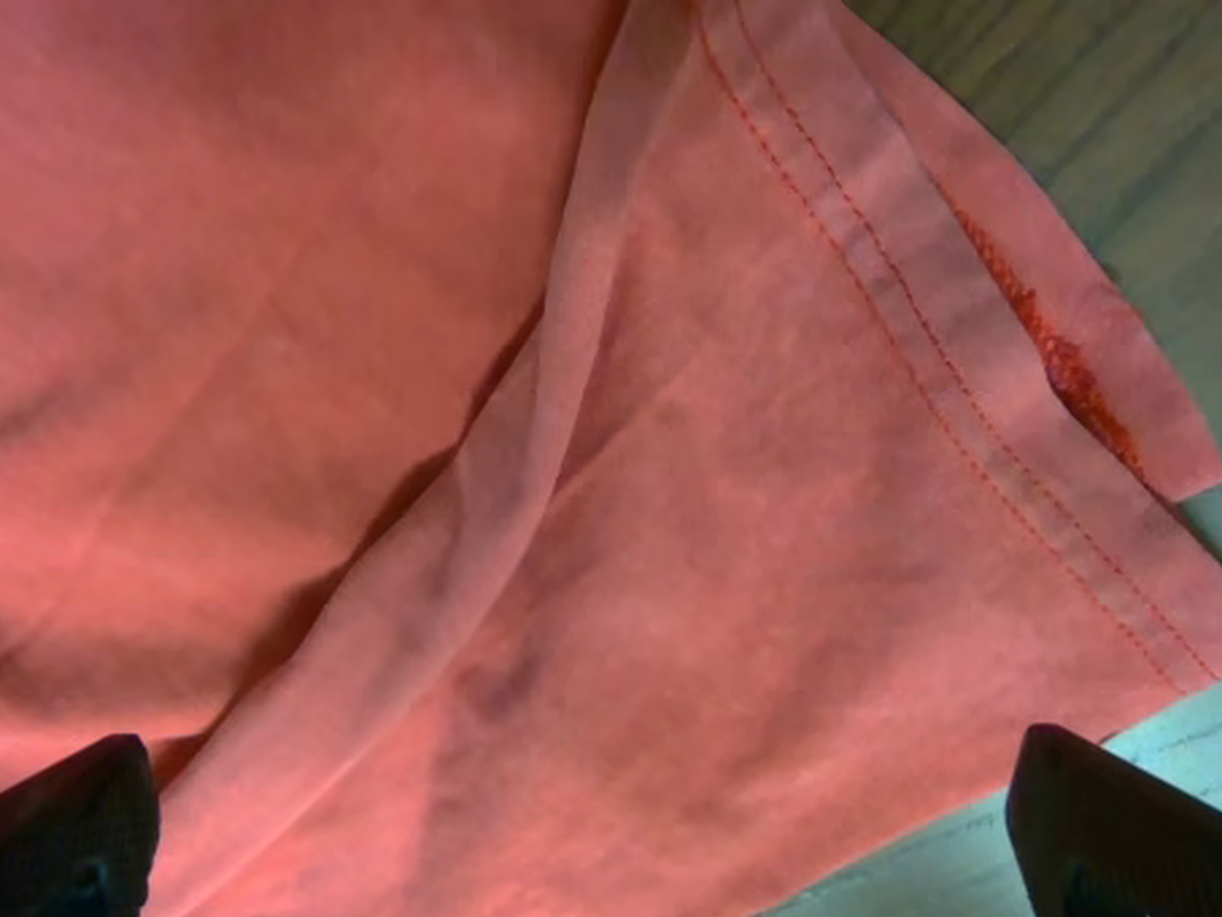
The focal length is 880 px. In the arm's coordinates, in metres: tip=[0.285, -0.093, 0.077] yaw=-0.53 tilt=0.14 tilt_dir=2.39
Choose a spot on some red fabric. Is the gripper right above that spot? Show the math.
Red fabric: at (395, 413)
Where the gripper would land: (633, 499)
Error right in the picture ≈ -0.049 m
Error up in the picture ≈ 0.013 m
Picture right, in the arm's axes = (cos(yaw), sin(yaw)) = (cos(-0.53), sin(-0.53)) = (0.863, -0.506)
Picture up, in the arm's axes = (-sin(yaw), cos(yaw)) = (0.506, 0.863)
Move = error right × picture right + error up × picture up = -0.049 × (0.863, -0.506) + 0.013 × (0.506, 0.863) = (-0.036, 0.036) m
New position = tip + move = (0.285, -0.093) + (-0.036, 0.036) = (0.249, -0.057) m
Length of the move = √((-0.036)² + 0.036²) = 0.051 m
Lined up (within 0.02 m)? 0.051 ≥ 0.02, so no
